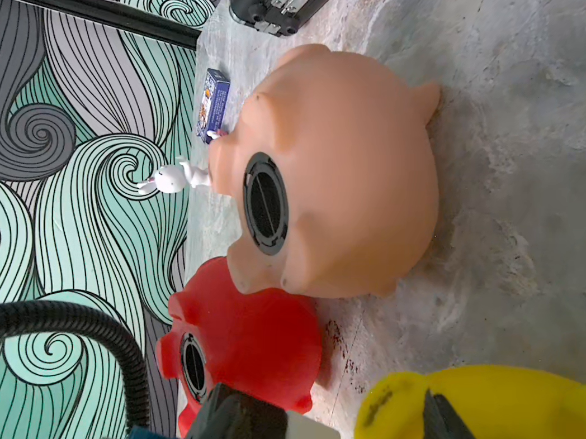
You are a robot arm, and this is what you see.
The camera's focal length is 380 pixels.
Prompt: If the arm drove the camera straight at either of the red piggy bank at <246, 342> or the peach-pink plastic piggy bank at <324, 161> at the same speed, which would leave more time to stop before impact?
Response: The red piggy bank.

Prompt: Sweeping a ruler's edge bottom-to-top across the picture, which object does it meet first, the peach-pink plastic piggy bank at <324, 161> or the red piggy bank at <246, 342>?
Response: The red piggy bank.

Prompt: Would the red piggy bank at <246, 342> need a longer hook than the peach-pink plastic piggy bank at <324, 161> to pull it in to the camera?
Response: Yes.

